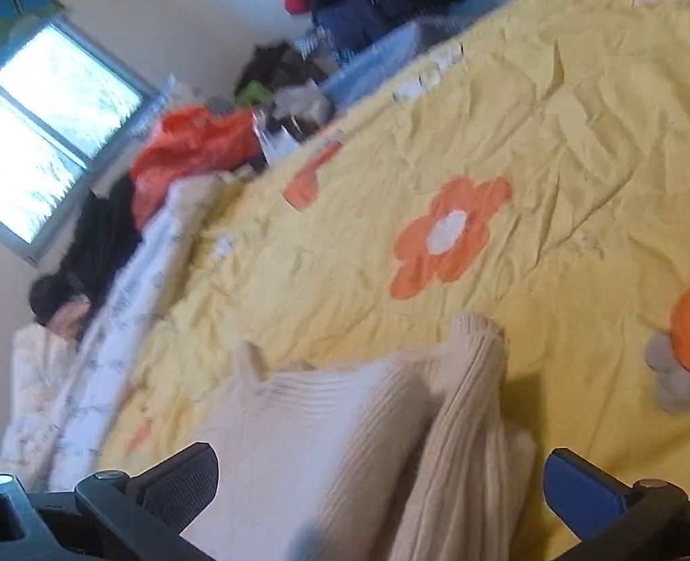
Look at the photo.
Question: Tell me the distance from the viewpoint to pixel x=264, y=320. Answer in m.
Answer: around 0.458 metres

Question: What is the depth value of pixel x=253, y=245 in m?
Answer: around 0.604 metres

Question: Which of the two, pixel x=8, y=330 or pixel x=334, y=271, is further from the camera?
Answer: pixel x=8, y=330

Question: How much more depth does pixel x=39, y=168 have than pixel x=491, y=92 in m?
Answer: around 1.667 metres

